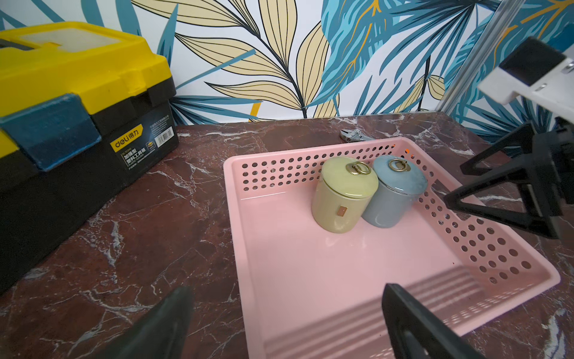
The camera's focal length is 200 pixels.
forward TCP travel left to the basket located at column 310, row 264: 13.7 cm.
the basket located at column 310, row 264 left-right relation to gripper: Right.
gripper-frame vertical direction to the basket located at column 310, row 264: Down.
